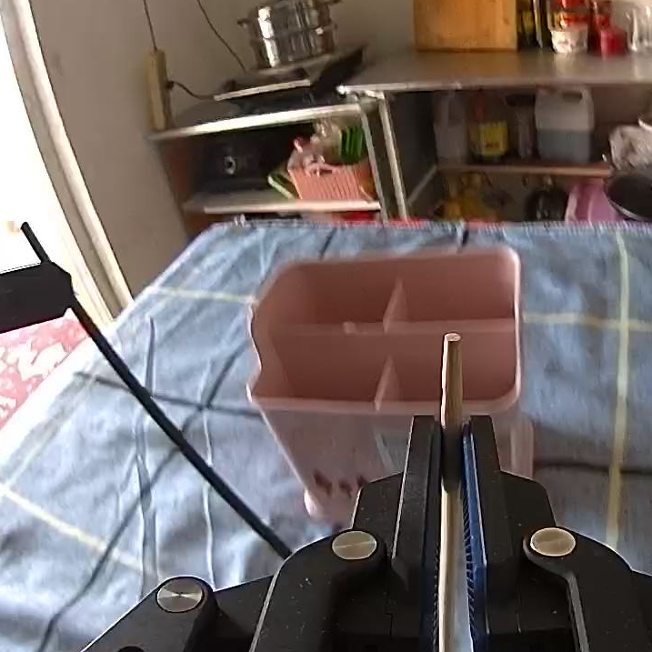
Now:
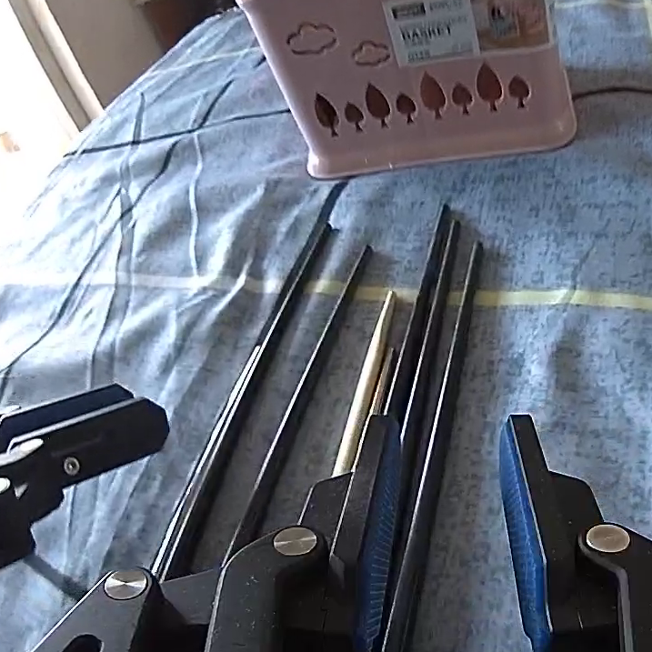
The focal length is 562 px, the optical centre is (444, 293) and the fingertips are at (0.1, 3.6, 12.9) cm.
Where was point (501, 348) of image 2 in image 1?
out of view
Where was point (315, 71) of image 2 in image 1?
[315, 457]
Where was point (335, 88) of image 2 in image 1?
[330, 469]
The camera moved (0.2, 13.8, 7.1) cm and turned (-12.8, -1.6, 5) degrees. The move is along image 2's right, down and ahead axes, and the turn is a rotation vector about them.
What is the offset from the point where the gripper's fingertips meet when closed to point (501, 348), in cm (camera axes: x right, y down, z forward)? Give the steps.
Match in image 1: out of view, so can't triangulate
Estimated depth: about 19.3 cm
Right of the camera = (x - centre x) * depth / focal length = (501 - 444) * 19.3 / 562 = 2.0 cm
Down from the camera = (y - centre y) * depth / focal length = (348 - 293) * 19.3 / 562 = 1.9 cm
Offset = (right, down, depth) - fingertips = (2.0, 1.9, 19.3) - (0.1, 3.6, 12.9) = (1.9, -1.7, 6.4) cm
Between the fingers? no
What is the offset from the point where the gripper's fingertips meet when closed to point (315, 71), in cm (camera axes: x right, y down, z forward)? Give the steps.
Match in image 1: (315, 457)
Lens distortion: too large to triangulate
Estimated depth: about 25.2 cm
Right of the camera: about -6.3 cm
Down from the camera: about -10.8 cm
Offset = (right, down, depth) - fingertips = (-6.3, -10.8, 25.2) - (0.1, 3.6, 12.9) = (-6.4, -14.4, 12.3) cm
Between the fingers? no
